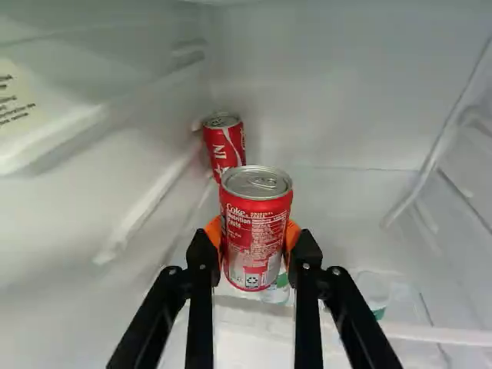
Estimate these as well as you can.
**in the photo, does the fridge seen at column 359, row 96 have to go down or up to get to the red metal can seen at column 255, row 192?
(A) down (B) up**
A

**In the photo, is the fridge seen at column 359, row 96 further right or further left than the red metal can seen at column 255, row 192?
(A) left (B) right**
B

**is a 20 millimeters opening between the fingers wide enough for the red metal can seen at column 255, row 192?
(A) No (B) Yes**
A

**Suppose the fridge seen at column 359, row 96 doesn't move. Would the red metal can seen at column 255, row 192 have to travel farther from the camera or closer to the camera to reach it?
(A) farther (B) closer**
A

